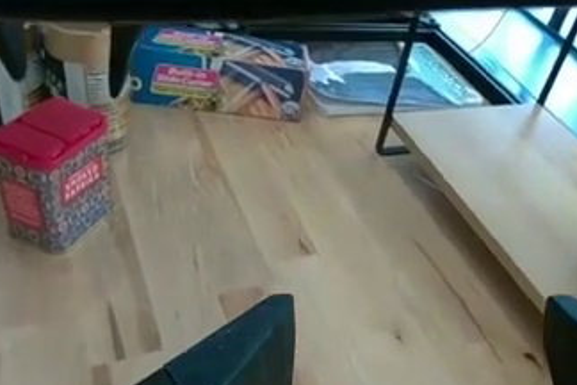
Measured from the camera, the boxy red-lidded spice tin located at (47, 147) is 0.35 m away.
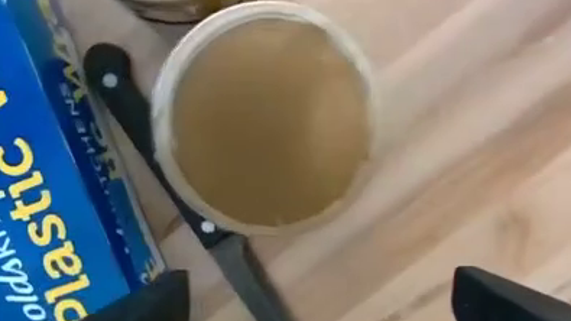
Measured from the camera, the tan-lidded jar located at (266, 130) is 0.12 m away.
